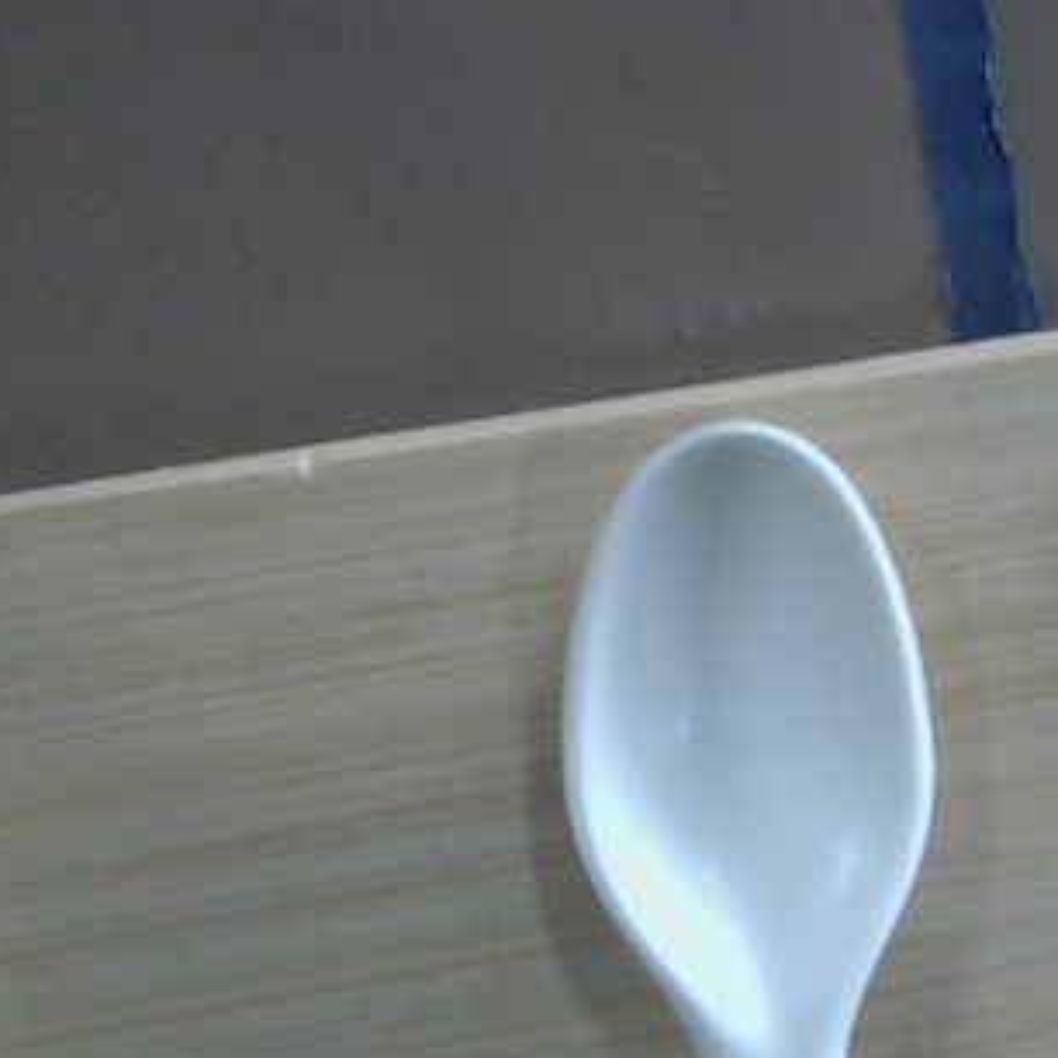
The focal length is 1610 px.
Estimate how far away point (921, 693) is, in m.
0.149
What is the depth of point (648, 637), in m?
0.147
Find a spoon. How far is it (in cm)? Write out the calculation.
Pixel: (745, 682)
Edge pixels: (586, 859), (917, 859)
Apparent size = 917 − 586 = 331 px
Real size ≈ 3.0 cm
Distance from the camera = focal length × real size ÷ apparent size = 1610 × 3.0 ÷ 331 = 14.6 cm
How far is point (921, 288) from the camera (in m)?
0.171
